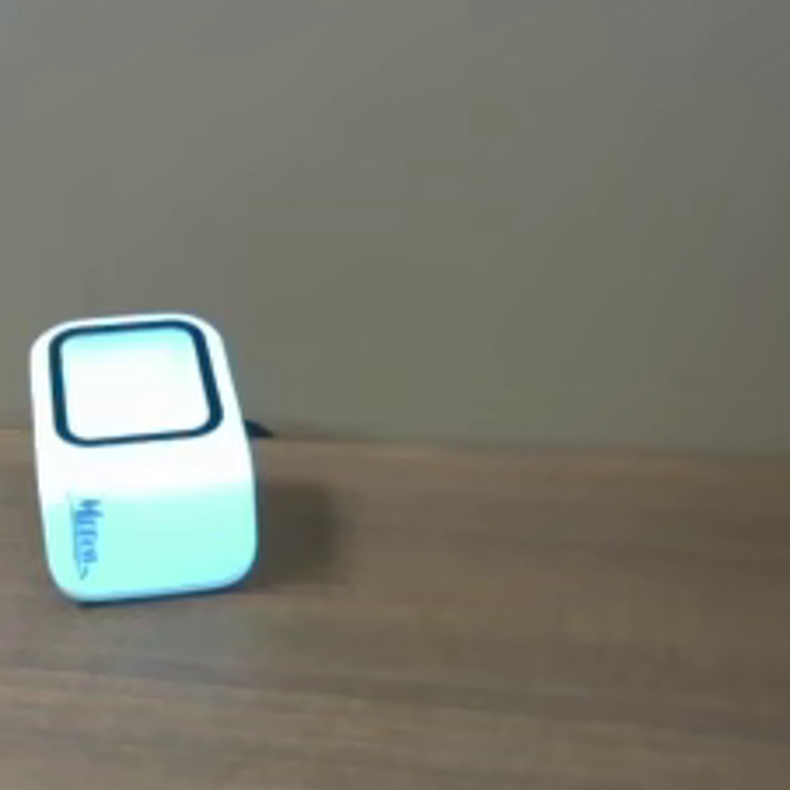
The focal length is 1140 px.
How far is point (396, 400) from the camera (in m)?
0.612
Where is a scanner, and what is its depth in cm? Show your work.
Position in the image: (145, 452)
Edge pixels: (38, 467), (250, 446)
Apparent span = sqrt((250 - 38)**2 + (467 - 446)**2) = 213 px
Real span ~ 8.9 cm
Distance = focal length * real span / apparent span = 1140 * 8.9 / 213 = 47.6 cm
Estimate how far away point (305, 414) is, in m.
0.626
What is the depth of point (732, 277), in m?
0.551
